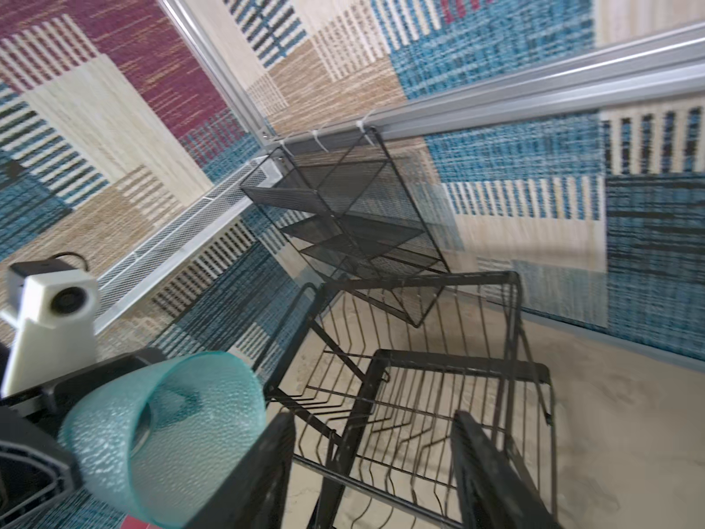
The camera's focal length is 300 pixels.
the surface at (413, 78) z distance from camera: 37.1 centimeters
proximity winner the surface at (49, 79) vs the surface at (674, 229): The surface at (674, 229)
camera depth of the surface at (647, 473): 31.2 centimeters
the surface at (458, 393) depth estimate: 48.2 centimeters
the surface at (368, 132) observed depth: 40.2 centimeters
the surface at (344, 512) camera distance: 43.7 centimeters
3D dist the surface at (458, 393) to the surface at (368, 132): 40.5 centimeters
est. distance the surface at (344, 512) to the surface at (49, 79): 78.8 centimeters
